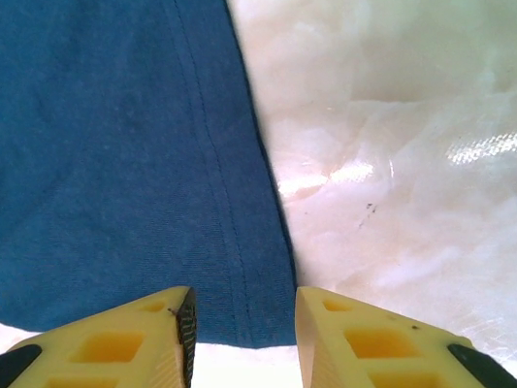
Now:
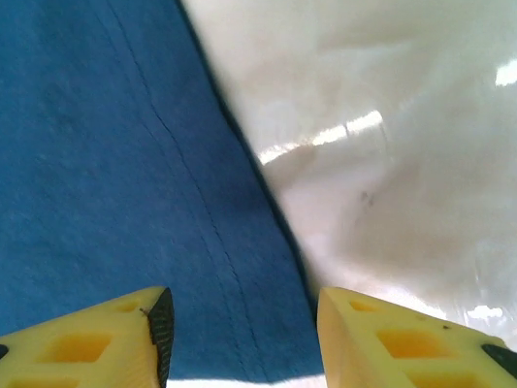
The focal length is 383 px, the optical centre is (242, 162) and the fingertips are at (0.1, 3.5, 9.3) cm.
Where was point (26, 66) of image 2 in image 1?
[109, 77]
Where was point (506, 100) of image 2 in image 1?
[473, 152]
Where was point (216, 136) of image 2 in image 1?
[250, 157]
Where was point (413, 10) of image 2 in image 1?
[420, 82]
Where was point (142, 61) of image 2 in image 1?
[205, 93]
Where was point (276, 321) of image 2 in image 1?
[267, 300]
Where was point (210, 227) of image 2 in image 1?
[229, 223]
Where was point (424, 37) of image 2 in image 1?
[425, 101]
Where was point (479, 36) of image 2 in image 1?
[460, 107]
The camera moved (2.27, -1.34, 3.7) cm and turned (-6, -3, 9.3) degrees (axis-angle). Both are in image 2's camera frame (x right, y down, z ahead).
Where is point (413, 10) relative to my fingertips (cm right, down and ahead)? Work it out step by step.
In image 1: (420, 82)
Lens distortion: small
Without the rotation = (420, 82) rotated by (6, 3, -9.3) degrees = (432, 5)
Parallax in x = 432 - 413 = 19 px
Pixels from centre = 432 - 242 = 190 px
Depth = (focal length * move right - pixels from centre * move ahead) / parallax = (383 * 2.27 - 190 * 3.7) / 19 = (869.41 - 703) / 19 = 166.41 / 19 = 8.8 cm
Right of the camera = (x - centre x) * depth / focal length = (413 - 242) * 8.8 / 383 = 3.9 cm
Down from the camera = (y - centre y) * depth / focal length = (10 - 162) * 8.8 / 383 = -3.5 cm
Offset = (right, down, depth) - fingertips = (3.9, -3.5, 8.8) - (0.1, 3.5, 9.3) = (3.8, -7.0, -0.5) cm
Between the fingers? no
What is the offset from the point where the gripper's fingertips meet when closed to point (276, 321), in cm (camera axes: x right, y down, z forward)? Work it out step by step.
In image 1: (267, 300)
Lens distortion: small
Without the rotation = (267, 300) rotated by (6, 3, -9.3) degrees = (304, 250)
Parallax in y = 250 - 321 = -71 px
Pixels from centre = 250 - 162 = 88 px
Depth = (focal length * move down - pixels from centre * move ahead) / parallax = (383 * (-1.34) - 88 * 3.7) / (-71) = (-513.22 - 325.6) / (-71) = -838.82 / (-71) = 11.8 cm
Right of the camera = (x - centre x) * depth / focal length = (276 - 242) * 11.8 / 383 = 1.0 cm
Down from the camera = (y - centre y) * depth / focal length = (321 - 162) * 11.8 / 383 = 4.9 cm
Offset = (right, down, depth) - fingertips = (1.0, 4.9, 11.8) - (0.1, 3.5, 9.3) = (0.9, 1.4, 2.5) cm
Between the fingers? no
